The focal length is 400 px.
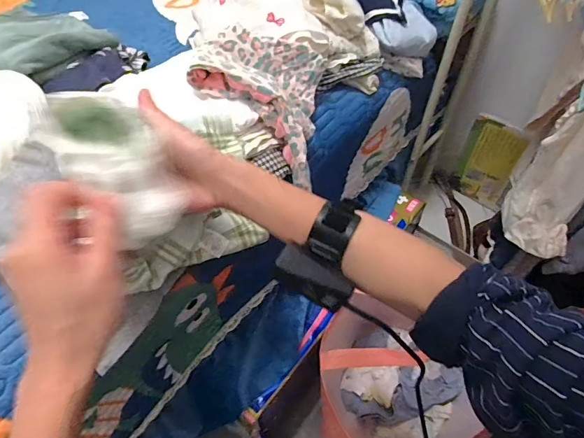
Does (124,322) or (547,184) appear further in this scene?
(547,184)

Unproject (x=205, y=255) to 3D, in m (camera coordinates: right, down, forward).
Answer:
(-0.093, 0.040, 0.443)

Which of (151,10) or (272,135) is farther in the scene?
(151,10)

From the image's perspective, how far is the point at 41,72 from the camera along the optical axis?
54.8cm

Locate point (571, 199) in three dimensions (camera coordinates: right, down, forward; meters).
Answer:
(0.406, -0.029, 0.559)

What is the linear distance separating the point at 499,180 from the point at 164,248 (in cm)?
94.0

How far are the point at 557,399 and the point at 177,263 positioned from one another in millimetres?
342

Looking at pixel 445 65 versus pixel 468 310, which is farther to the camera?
pixel 445 65

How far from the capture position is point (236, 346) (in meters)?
0.66

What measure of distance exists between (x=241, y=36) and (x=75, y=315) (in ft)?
1.48

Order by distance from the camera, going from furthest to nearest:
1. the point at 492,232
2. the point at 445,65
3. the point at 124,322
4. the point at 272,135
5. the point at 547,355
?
the point at 492,232 → the point at 445,65 → the point at 272,135 → the point at 124,322 → the point at 547,355

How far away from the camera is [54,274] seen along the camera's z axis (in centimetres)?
24.9

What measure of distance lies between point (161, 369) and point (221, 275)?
0.522ft

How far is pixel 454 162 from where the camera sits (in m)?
1.10

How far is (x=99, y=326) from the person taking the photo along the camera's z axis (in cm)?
25.7

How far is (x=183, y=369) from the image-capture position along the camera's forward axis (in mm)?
613

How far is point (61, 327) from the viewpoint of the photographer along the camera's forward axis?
247 mm

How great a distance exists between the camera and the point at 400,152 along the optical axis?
896 millimetres

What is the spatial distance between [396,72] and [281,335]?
51.1cm

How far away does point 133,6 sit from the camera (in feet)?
2.69

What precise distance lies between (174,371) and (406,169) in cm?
65.5

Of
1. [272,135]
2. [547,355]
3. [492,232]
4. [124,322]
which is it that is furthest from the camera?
[492,232]

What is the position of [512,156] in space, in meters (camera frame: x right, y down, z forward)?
(0.552, -0.156, 0.972)
